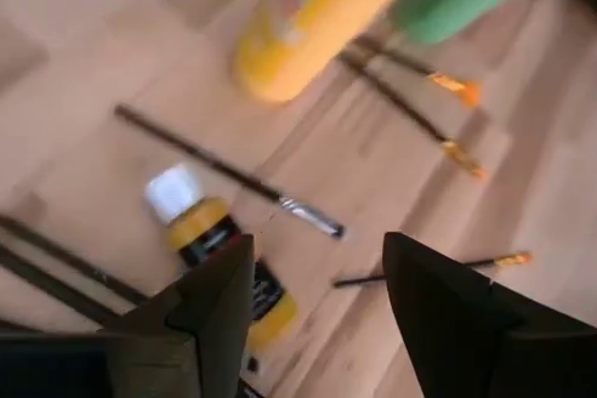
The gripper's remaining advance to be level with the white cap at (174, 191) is 81 millimeters.
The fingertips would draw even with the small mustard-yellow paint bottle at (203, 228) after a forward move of 72 millimeters.
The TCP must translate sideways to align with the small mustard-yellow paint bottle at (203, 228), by 52 millimeters left.
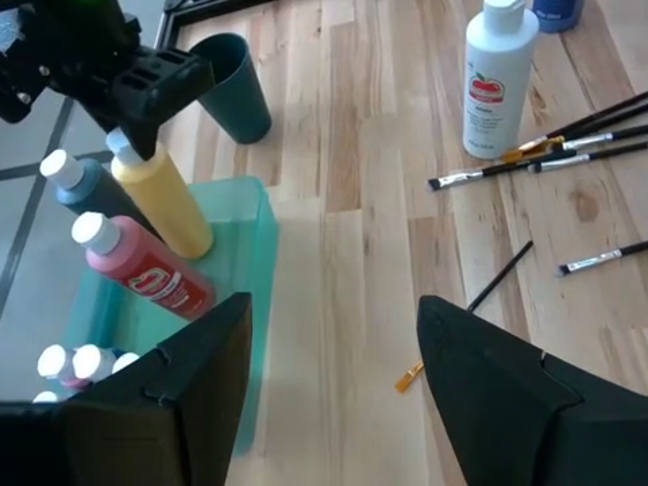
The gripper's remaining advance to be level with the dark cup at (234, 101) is 390 millimeters.
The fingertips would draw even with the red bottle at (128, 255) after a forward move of 214 millimeters.
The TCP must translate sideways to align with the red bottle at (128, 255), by 140 millimeters left.
